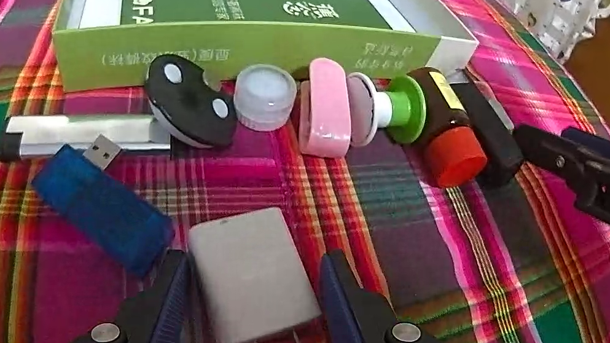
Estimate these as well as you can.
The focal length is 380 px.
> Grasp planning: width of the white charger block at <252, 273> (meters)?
0.032 meters.
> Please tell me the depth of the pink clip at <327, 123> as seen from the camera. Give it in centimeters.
15.2 centimeters.
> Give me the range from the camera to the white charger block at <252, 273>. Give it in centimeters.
11.0 centimeters.
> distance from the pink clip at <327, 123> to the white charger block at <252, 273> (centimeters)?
7.1 centimeters.
